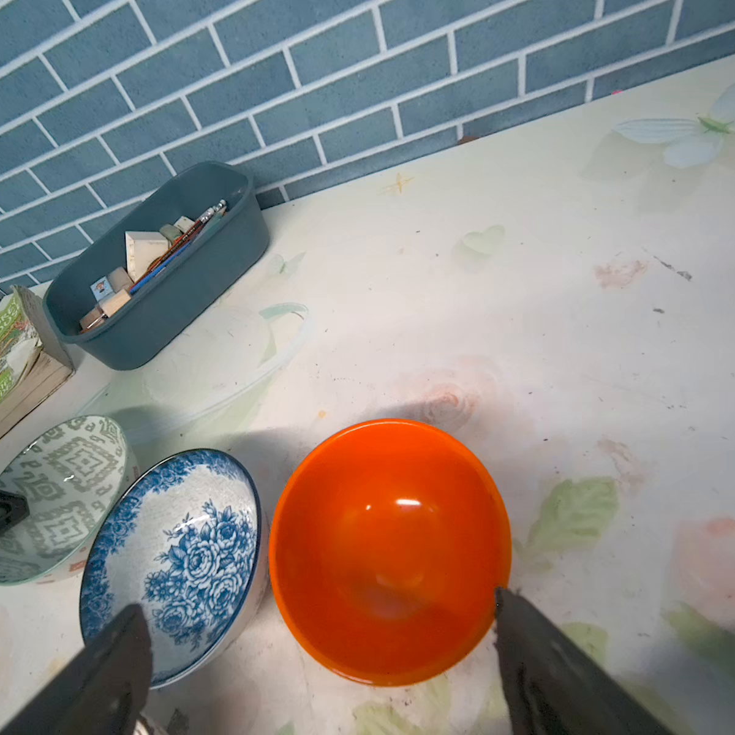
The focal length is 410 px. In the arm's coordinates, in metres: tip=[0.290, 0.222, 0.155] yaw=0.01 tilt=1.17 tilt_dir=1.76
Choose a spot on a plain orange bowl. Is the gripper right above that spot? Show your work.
Plain orange bowl: at (388, 547)
Where the gripper would land: (403, 666)
Gap right in the picture ≈ -0.009 m
Gap up in the picture ≈ 0.056 m
Picture right, in the arm's axes = (cos(yaw), sin(yaw)) = (cos(0.01), sin(0.01)) = (1.000, 0.010)
Picture up, in the arm's axes = (-sin(yaw), cos(yaw)) = (-0.010, 1.000)
Move = gap right * picture right + gap up * picture up = -0.009 * (1.000, 0.010) + 0.056 * (-0.010, 1.000) = (-0.010, 0.056) m
Target = tip + move = (0.290, 0.222) + (-0.010, 0.056) = (0.280, 0.278) m
Length of the move = sqrt((-0.010)^2 + 0.056^2) = 0.057 m
Lined up (within 0.02 m)? 0.057 >= 0.02, so no
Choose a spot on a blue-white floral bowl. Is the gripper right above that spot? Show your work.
Blue-white floral bowl: at (177, 559)
Where the gripper would land: (403, 666)
Gap right in the picture ≈ -0.149 m
Gap up in the picture ≈ 0.062 m
Picture right, in the arm's axes = (cos(yaw), sin(yaw)) = (cos(0.01), sin(0.01)) = (1.000, 0.010)
Picture up, in the arm's axes = (-sin(yaw), cos(yaw)) = (-0.010, 1.000)
Move = gap right * picture right + gap up * picture up = -0.149 * (1.000, 0.010) + 0.062 * (-0.010, 1.000) = (-0.150, 0.061) m
Target = tip + move = (0.290, 0.222) + (-0.150, 0.061) = (0.140, 0.283) m
Length of the move = sqrt((-0.150)^2 + 0.061^2) = 0.162 m
Lined up (within 0.02 m)? 0.162 >= 0.02, so no
